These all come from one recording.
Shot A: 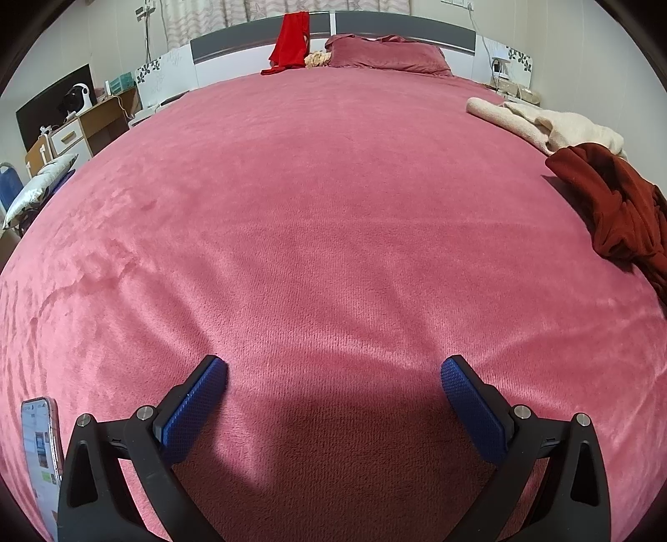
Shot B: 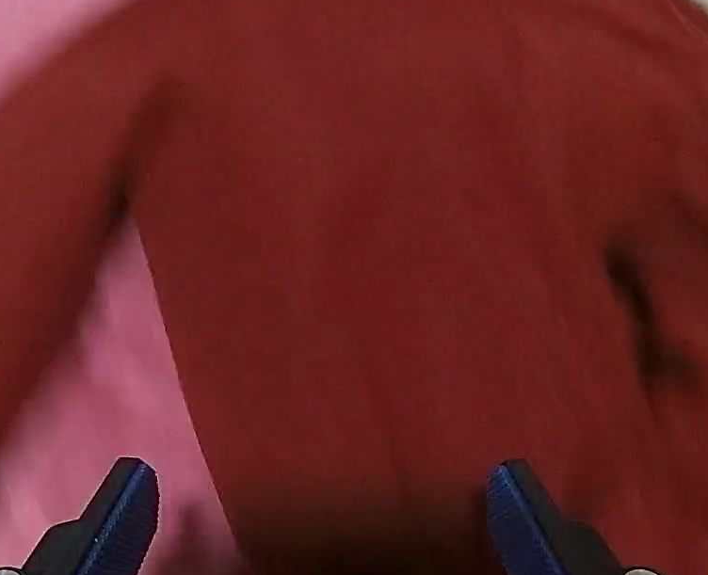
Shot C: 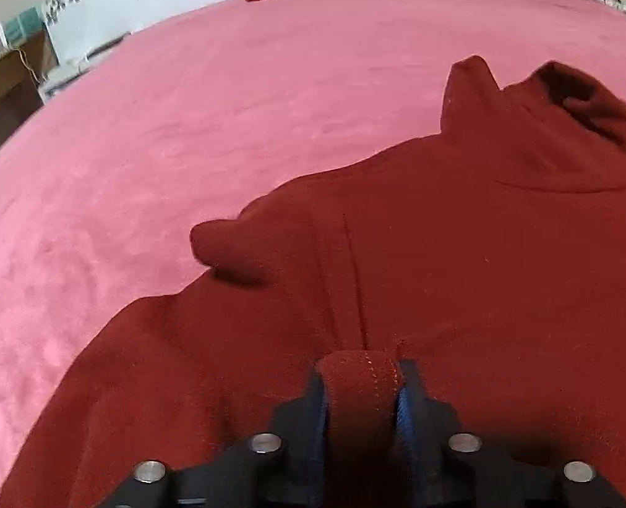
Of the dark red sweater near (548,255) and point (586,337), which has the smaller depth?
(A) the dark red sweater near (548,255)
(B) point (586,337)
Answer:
(B) point (586,337)
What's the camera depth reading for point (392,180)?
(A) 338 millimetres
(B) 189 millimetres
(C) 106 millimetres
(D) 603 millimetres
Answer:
(B) 189 millimetres
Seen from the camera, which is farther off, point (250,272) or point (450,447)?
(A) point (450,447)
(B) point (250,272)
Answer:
(B) point (250,272)
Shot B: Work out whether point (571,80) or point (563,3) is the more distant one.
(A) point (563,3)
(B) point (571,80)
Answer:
(A) point (563,3)
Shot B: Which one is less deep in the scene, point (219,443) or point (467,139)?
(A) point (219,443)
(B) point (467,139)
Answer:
(A) point (219,443)
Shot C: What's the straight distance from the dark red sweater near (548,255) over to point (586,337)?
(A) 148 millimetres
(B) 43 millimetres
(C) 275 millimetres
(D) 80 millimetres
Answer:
(B) 43 millimetres
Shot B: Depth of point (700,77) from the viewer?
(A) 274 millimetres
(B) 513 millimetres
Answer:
(A) 274 millimetres
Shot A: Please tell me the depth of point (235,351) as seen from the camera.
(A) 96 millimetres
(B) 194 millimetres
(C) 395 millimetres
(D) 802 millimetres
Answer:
(A) 96 millimetres
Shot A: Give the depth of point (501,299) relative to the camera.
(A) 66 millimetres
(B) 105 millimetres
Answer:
(B) 105 millimetres
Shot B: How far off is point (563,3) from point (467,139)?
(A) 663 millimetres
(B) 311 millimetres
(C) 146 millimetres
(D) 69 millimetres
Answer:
(C) 146 millimetres
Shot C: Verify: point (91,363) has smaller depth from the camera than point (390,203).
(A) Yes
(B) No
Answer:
(A) Yes
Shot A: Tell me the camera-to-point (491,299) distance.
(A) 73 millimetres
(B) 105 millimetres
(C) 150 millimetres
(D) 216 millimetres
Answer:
(B) 105 millimetres
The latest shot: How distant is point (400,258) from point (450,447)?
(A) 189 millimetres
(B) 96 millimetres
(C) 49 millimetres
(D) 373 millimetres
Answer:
(B) 96 millimetres
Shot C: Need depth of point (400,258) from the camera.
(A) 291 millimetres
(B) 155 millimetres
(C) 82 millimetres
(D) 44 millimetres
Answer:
(B) 155 millimetres
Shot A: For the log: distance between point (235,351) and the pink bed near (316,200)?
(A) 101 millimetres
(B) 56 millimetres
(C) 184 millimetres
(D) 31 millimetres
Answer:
(A) 101 millimetres
